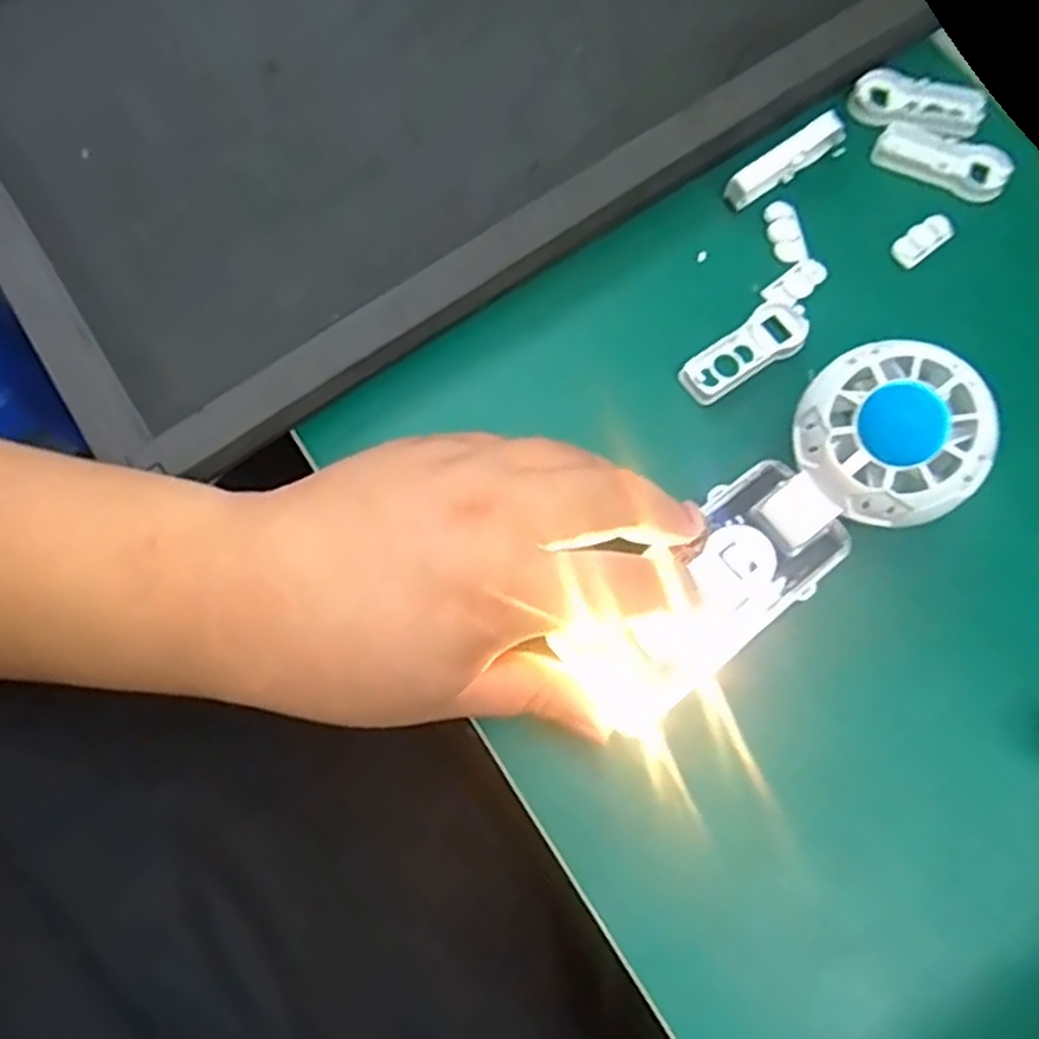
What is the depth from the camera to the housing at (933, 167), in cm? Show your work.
Edge pixels: (879, 135), (1007, 185)
Real size across the view ≈ 6.1 cm
Size in the image = √((1007 − 879)² + (185 − 135)²) = 137 px
Focal length ≈ 840 px
Depth = focal length × real size / size in the image = 840 × 6.1 / 137 = 37.4 cm
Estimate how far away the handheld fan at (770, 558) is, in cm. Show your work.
Edge pixels: (569, 665), (980, 375)
Real size across the view ≈ 17.5 cm
Size in the image = √((980 − 569)² + (665 − 375)²) = 503 px
Depth = focal length × real size / size in the image = 840 × 17.5 / 503 = 29.2 cm
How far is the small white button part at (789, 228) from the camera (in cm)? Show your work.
Edge pixels: (774, 201), (794, 263)
Real size across the view ≈ 2.8 cm
Size in the image = √((794 − 774)² + (263 − 201)²) = 65 px
Depth = focal length × real size / size in the image = 840 × 2.8 / 65 = 36.2 cm
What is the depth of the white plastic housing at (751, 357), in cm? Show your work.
Edge pixels: (688, 395), (803, 305)
Real size across the view ≈ 6.0 cm
Size in the image = √((803 − 688)² + (395 − 305)²) = 146 px
Depth = focal length × real size / size in the image = 840 × 6.0 / 146 = 34.5 cm
